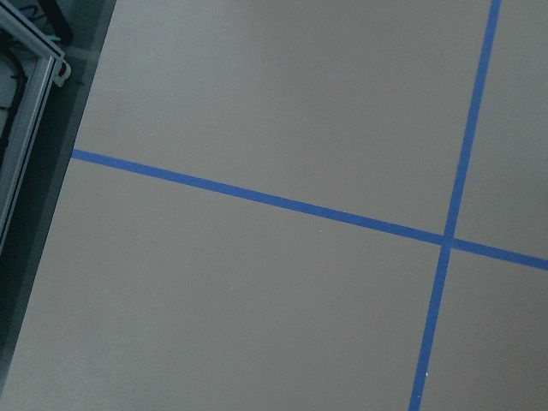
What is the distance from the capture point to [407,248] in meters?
0.394

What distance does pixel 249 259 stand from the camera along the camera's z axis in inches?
15.71

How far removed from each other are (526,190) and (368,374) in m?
0.239

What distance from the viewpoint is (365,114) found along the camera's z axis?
0.408m

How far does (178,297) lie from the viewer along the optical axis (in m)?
0.398

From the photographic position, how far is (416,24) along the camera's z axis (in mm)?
415

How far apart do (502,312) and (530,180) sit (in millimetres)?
134

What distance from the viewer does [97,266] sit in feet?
1.321

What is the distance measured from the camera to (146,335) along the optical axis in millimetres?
396

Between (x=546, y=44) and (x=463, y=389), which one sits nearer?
(x=463, y=389)

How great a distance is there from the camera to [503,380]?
377 millimetres

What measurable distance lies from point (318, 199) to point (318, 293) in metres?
0.093

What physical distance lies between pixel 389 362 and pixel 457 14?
1.189ft

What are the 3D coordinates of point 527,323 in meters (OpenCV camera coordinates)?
(0.244, 0.112, 0.381)

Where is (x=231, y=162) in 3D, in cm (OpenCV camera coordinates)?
(-4.4, -4.6, 41.0)

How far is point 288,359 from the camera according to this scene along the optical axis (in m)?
0.388

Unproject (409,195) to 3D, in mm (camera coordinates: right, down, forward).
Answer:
(136, -12, 398)

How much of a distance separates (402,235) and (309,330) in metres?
0.131

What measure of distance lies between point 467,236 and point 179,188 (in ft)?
0.962
